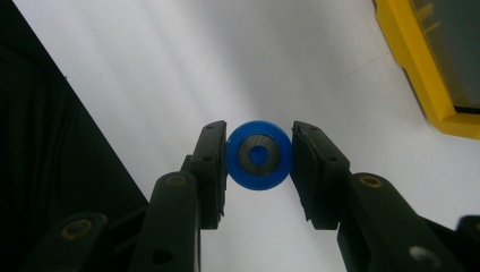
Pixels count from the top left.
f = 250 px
1. Width across the blue disc at (257,183), please. [inches] Return JSON.
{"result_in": 0.9}
2. depth from camera for the blue disc at (257,183)
[inches] Return JSON.
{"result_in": 3.5}
